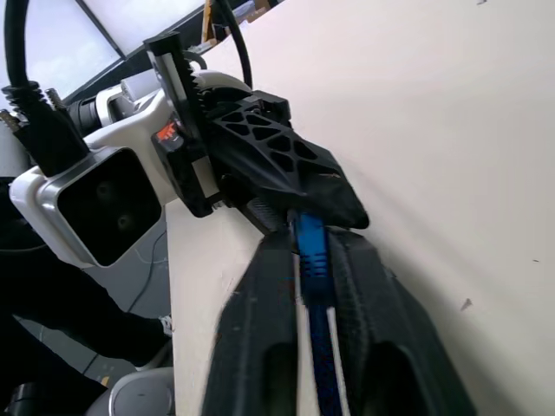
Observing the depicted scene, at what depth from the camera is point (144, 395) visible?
13.97 inches

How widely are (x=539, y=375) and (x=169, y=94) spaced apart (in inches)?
6.93

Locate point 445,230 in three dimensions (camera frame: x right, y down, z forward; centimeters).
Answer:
(9.0, 1.2, 17.8)

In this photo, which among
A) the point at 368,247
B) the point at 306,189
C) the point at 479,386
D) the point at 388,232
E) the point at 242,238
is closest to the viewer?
the point at 368,247

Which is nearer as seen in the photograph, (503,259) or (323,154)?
(323,154)

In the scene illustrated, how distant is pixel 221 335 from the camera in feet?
0.212

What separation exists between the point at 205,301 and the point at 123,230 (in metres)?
0.090

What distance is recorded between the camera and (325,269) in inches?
3.46

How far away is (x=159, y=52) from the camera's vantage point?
12.8cm

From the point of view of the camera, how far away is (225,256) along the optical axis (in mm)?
242

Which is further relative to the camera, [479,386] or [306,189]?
[479,386]

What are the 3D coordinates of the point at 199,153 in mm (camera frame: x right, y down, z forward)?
(-31, -23, 146)

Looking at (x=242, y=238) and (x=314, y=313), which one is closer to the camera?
(x=314, y=313)

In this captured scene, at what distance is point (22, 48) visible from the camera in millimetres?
119

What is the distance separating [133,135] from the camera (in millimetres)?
168

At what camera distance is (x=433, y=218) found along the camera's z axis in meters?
0.186

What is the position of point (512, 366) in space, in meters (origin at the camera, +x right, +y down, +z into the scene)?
(0.092, 0.061, 0.130)

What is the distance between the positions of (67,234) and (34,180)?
0.081 feet

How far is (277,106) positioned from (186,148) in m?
0.046

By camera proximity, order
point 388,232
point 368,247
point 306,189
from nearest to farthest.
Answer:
point 368,247
point 306,189
point 388,232

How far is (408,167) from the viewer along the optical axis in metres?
0.217

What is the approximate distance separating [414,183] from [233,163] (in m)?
0.129

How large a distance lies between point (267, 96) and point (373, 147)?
110 millimetres
